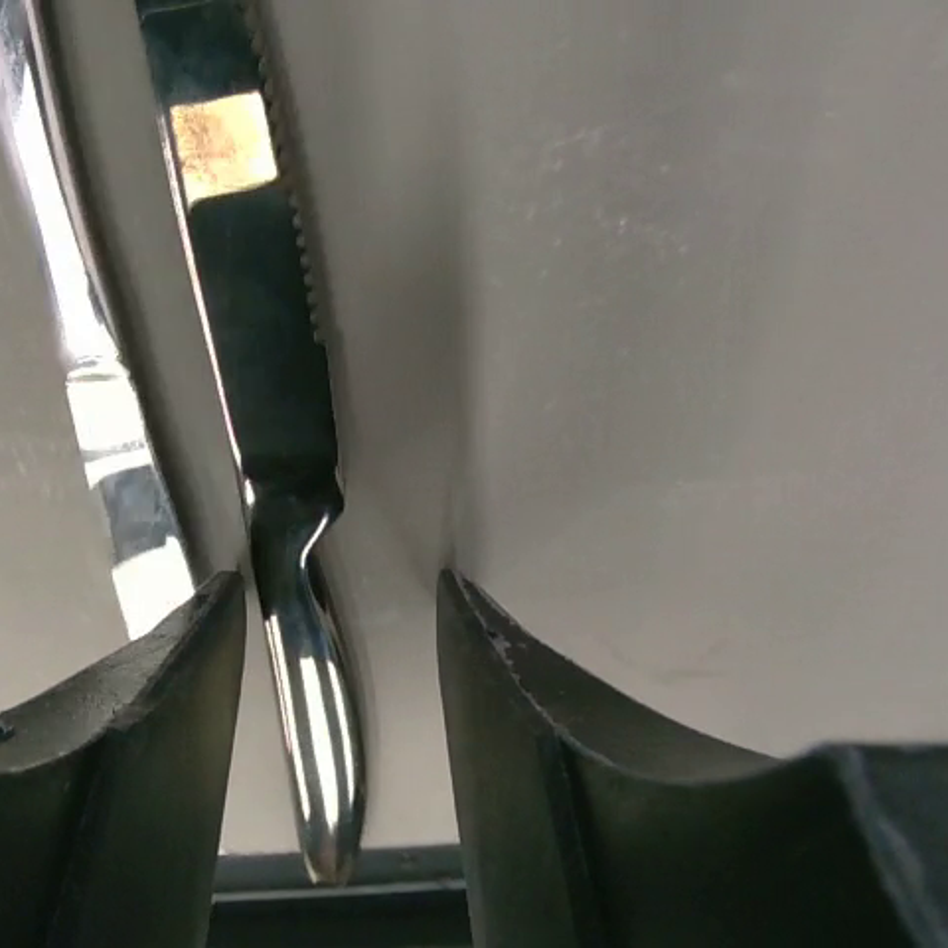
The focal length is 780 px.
**From the tips of the fingers, how far is it to the shiny knife at [222, 109]? I need it in inches.**
3.3

